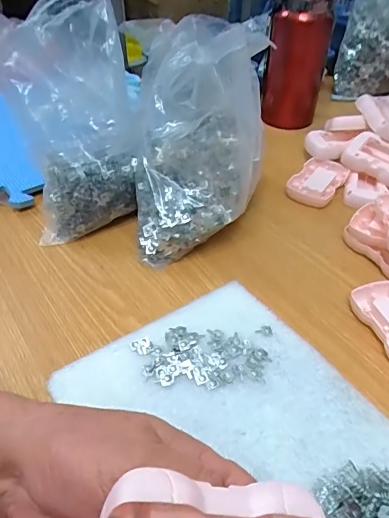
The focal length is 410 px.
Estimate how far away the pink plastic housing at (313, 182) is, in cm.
50.6
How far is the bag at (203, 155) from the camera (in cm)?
39.5
